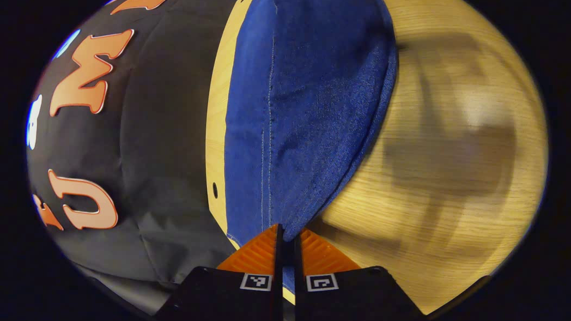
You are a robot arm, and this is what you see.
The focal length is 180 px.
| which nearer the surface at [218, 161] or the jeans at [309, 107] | The jeans at [309, 107]. |
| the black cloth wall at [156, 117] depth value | 0.515 metres. |
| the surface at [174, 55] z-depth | 0.479 metres. |
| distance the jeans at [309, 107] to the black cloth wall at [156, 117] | 0.634 metres. |
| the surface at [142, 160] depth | 0.503 metres. |
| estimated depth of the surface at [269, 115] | 0.227 metres. |
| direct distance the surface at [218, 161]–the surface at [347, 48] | 0.484 metres. |
